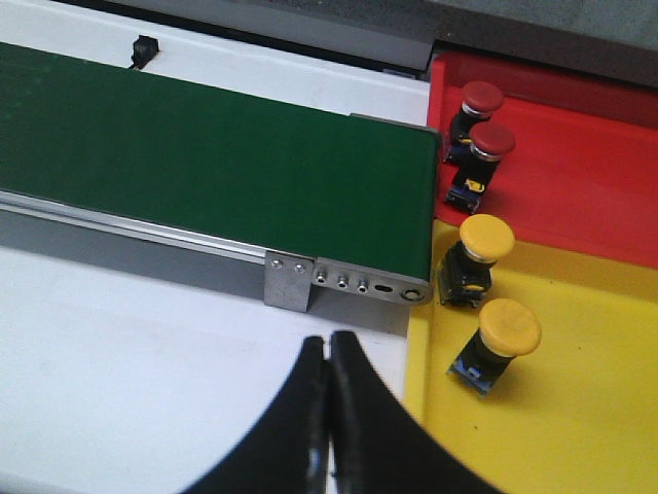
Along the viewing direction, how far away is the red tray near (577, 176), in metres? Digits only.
0.503
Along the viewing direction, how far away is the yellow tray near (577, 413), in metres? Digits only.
0.354
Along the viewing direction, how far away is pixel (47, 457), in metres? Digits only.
0.306
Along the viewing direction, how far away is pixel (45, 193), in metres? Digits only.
0.338
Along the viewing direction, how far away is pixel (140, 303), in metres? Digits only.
0.374
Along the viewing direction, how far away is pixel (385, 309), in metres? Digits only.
0.393
